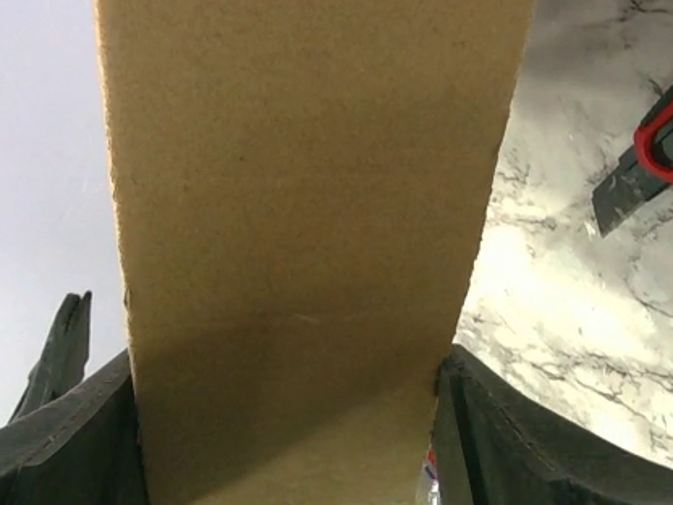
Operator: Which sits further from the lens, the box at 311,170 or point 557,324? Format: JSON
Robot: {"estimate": "point 557,324"}
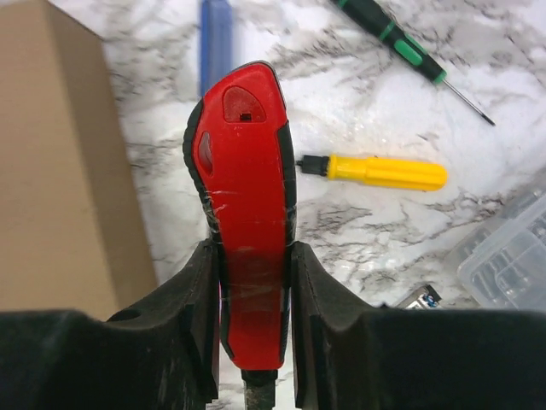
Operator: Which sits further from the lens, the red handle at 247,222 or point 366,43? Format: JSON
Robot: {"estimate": "point 366,43"}
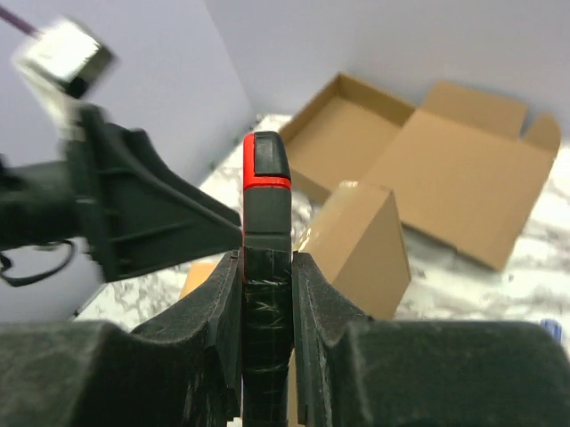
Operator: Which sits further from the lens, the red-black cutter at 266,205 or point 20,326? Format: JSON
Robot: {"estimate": "red-black cutter at 266,205"}
